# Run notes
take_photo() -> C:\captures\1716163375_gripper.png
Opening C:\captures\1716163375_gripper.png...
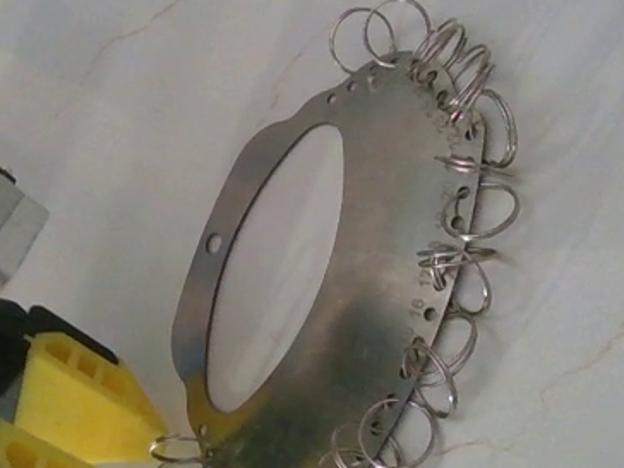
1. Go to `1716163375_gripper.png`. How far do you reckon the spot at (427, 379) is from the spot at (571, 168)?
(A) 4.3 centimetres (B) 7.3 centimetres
(B)
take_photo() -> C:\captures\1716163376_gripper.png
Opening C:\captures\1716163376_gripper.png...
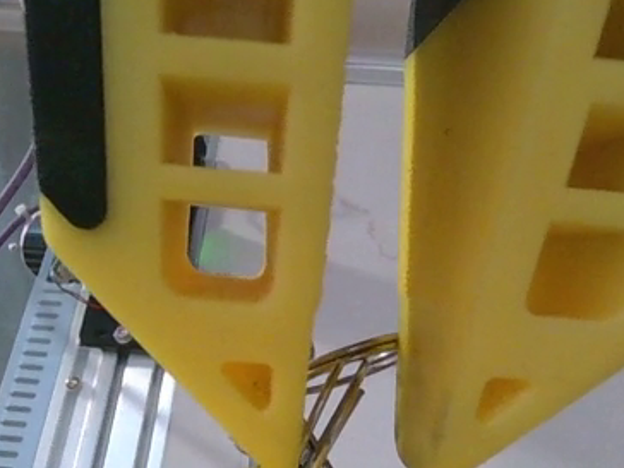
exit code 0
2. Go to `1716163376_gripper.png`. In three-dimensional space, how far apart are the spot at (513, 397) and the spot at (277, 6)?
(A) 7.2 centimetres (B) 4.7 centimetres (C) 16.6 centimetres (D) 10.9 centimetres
(B)
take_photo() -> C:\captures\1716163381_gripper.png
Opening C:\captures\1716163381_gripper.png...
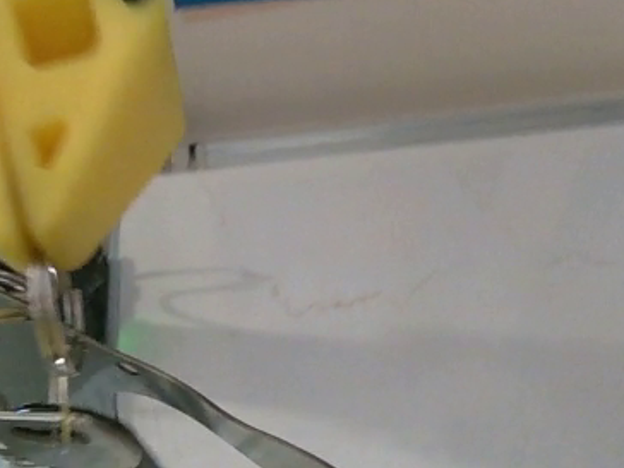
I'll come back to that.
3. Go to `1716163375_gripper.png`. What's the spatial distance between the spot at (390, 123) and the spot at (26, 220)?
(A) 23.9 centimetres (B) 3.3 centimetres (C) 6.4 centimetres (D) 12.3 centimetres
(D)
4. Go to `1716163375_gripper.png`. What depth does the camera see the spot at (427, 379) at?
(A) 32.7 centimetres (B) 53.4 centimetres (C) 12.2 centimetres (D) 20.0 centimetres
(D)
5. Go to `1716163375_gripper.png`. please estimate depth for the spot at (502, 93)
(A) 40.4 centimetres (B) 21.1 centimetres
(B)
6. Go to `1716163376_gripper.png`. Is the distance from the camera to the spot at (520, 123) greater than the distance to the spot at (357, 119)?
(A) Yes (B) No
(B)
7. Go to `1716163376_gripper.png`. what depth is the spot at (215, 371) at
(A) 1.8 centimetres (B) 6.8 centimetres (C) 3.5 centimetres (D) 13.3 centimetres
(B)
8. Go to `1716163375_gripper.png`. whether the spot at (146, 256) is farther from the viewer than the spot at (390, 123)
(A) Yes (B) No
(A)
